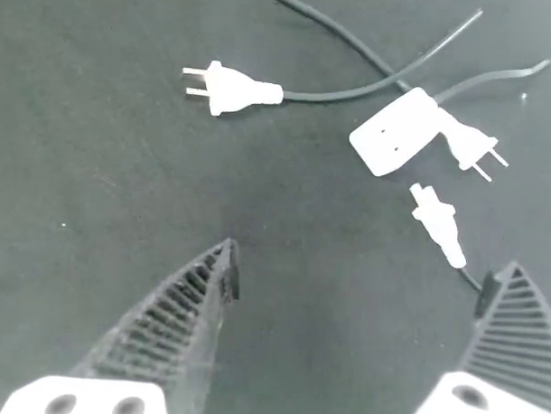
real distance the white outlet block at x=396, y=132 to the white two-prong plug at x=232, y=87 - 9.3 cm
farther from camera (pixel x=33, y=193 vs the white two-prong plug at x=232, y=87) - the white two-prong plug at x=232, y=87
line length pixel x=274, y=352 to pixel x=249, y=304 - 2.6 cm
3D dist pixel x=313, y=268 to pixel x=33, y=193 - 13.3 cm
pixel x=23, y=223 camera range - 17.3 cm
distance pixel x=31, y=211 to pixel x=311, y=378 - 14.9 cm
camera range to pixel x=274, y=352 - 19.8 cm
